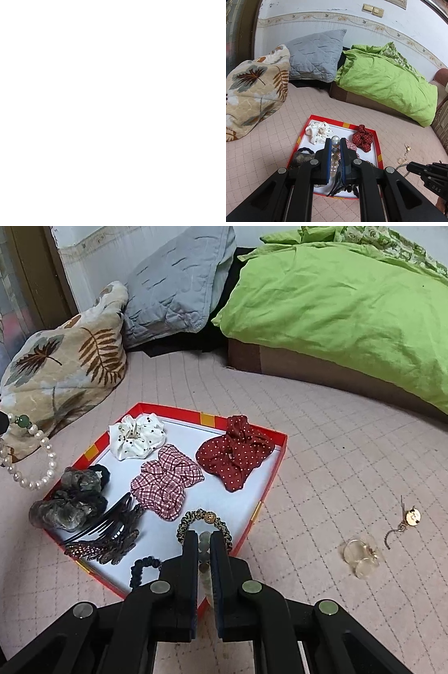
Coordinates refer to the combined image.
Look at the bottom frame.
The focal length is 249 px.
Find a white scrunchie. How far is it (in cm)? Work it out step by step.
Location: (137, 436)
Edge pixels: (110, 439), (166, 435)
Size in the image = √((166 − 110)² + (439 − 435)²) = 56 px
Physical size ≈ 8.3 cm
Distance = focal length × physical size ÷ size in the image = 249 × 8.3 ÷ 56 = 36.9 cm
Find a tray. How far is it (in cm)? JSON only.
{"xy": [268, 474], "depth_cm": 30.4}
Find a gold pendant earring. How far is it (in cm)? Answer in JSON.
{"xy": [406, 520], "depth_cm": 22.0}
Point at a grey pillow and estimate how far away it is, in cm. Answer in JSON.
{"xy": [180, 288], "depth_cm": 42.7}
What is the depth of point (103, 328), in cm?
47.8
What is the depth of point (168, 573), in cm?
8.7
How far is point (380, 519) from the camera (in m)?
0.23
